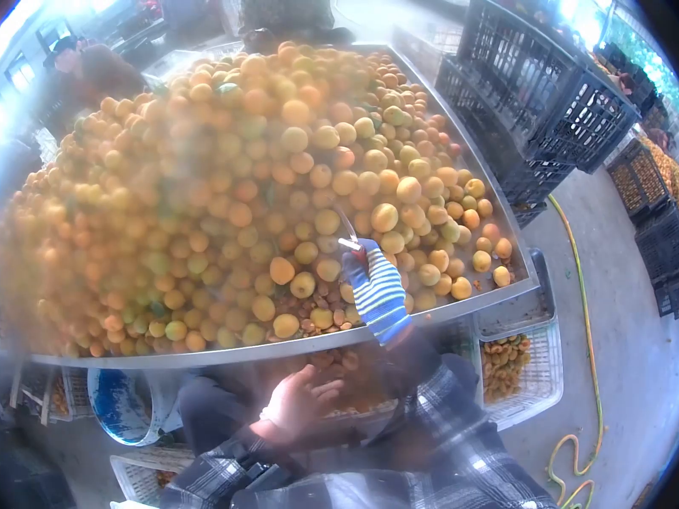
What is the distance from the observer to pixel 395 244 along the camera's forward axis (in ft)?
1.444

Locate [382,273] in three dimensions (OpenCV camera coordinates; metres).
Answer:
(0.055, 0.024, 0.334)

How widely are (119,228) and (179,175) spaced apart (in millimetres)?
199

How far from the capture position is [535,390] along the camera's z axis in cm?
61.8

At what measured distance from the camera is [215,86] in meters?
0.394

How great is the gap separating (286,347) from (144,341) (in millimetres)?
336

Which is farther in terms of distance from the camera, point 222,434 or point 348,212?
point 348,212

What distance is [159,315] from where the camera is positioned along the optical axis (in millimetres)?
427

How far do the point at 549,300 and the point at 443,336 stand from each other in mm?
388

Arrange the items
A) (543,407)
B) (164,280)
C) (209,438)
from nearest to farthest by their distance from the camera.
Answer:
(209,438)
(164,280)
(543,407)

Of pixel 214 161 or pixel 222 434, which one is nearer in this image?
pixel 222 434

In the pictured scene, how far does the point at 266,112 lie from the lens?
413mm

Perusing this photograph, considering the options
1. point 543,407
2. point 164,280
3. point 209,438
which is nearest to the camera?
point 209,438

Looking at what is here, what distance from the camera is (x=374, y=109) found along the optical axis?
54.6 centimetres

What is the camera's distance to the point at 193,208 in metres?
0.437

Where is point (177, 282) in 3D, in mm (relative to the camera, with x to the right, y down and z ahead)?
(-331, 55, 457)

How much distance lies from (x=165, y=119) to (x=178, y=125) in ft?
0.120

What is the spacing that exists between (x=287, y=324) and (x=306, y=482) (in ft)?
0.878

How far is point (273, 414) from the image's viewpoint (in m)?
0.318

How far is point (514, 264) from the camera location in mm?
501

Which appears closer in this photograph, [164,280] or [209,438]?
[209,438]

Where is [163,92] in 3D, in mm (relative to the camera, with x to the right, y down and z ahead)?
(-358, -345, 372)

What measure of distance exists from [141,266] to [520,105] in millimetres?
938
